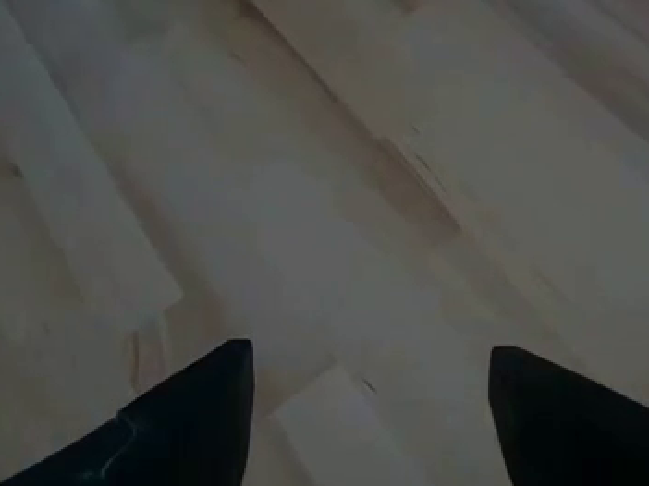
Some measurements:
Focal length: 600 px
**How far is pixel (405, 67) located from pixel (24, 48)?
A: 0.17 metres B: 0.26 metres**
B

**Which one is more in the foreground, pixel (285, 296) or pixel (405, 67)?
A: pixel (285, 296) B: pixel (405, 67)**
A

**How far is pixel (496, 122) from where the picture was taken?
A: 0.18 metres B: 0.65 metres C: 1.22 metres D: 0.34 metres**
D

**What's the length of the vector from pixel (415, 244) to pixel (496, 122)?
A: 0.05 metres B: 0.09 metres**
B

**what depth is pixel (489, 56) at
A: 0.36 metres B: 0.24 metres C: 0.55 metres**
A

